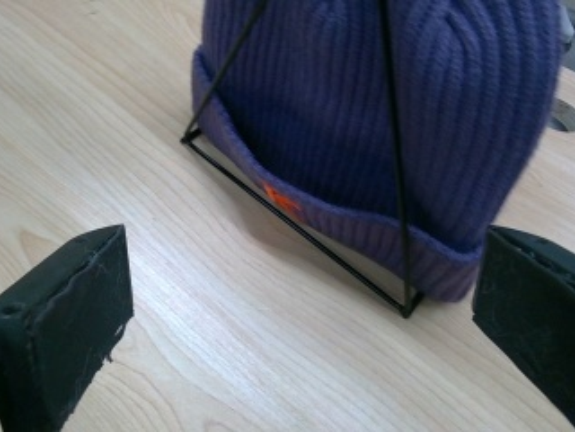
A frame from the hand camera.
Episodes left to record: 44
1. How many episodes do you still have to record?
I have 44 episodes left to record.
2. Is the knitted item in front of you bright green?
No, it's purple-blue.
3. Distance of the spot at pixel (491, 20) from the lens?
13.5 centimeters
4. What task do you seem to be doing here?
Handling a beanie on a wire stand.
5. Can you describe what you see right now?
A ribbed purple-blue beanie with a small orange mark sits at a black wire frame on a light wooden surface, with dark gripper fingers on either side.
